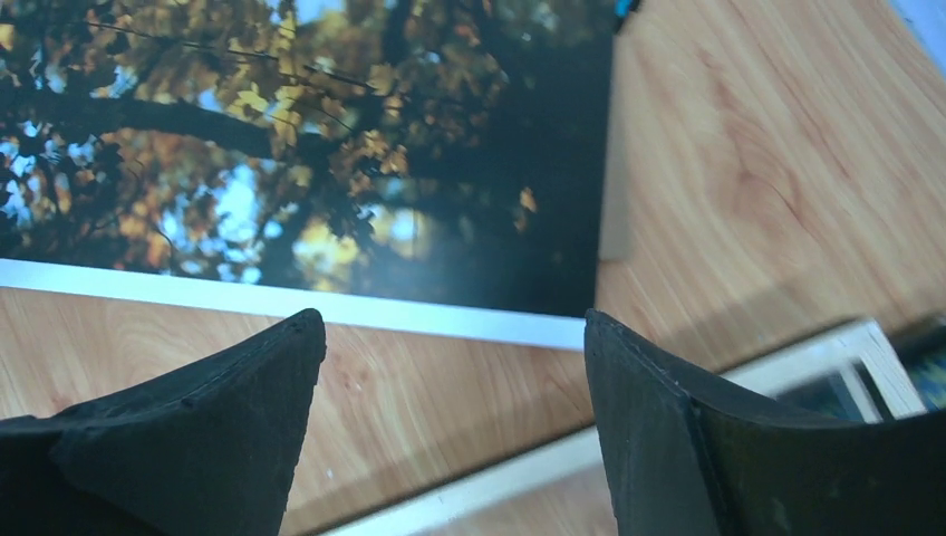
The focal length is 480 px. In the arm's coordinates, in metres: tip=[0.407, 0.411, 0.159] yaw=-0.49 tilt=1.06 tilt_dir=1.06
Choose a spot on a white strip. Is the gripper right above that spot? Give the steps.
White strip: at (484, 324)
Spot straight below the gripper: (450, 336)
Gap right in the picture ≈ 0.020 m
Gap up in the picture ≈ 0.007 m
Picture right, in the arm's axes = (cos(yaw), sin(yaw)) = (cos(-0.49), sin(-0.49)) = (0.882, -0.471)
Picture up, in the arm's axes = (-sin(yaw), cos(yaw)) = (0.471, 0.882)
Move = gap right × picture right + gap up × picture up = 0.020 × (0.882, -0.471) + 0.007 × (0.471, 0.882) = (0.021, -0.003) m
New position = tip + move = (0.407, 0.411) + (0.021, -0.003) = (0.428, 0.408) m
Distance to move = √(0.021² + (-0.003)²) = 0.021 m
Lined up (within 0.02 m)? 0.021 ≥ 0.02, so no
